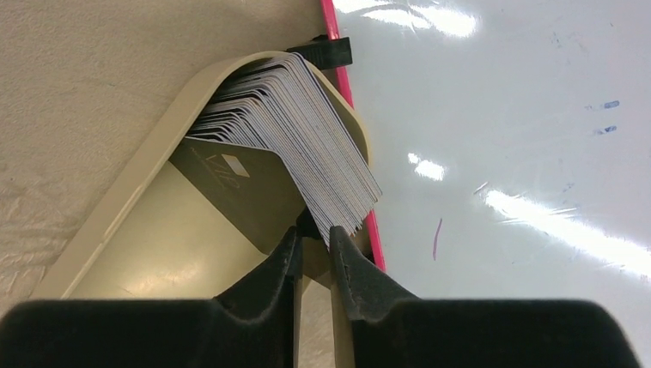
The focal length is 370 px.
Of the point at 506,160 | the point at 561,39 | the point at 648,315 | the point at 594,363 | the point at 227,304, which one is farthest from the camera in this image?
the point at 648,315

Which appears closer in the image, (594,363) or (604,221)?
(594,363)

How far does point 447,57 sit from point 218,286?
0.177 m

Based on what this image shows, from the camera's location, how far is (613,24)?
19.2 centimetres

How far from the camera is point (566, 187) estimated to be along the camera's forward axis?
223 millimetres

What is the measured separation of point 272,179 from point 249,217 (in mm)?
45

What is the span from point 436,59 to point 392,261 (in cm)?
12.6

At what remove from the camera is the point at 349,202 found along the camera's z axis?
0.170 m

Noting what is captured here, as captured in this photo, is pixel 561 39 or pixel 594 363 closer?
pixel 594 363

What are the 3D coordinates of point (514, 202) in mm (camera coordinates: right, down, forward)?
(115, 11, 227)

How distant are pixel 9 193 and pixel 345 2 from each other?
0.570ft

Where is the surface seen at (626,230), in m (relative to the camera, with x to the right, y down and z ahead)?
(0.186, 0.029, 0.230)

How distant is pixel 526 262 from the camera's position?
0.241 metres

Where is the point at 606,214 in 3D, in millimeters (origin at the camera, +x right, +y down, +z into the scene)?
(171, 19, 227)

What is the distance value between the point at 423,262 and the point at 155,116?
18.1cm

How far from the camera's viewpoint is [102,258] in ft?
0.547

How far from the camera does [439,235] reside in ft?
0.779

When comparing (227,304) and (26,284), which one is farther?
(26,284)

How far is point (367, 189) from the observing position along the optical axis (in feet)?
0.582

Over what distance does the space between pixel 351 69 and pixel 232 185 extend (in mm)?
94

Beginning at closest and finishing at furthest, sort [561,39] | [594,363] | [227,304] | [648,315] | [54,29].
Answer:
1. [594,363]
2. [227,304]
3. [54,29]
4. [561,39]
5. [648,315]

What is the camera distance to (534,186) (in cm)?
22.4

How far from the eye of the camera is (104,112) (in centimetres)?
15.8
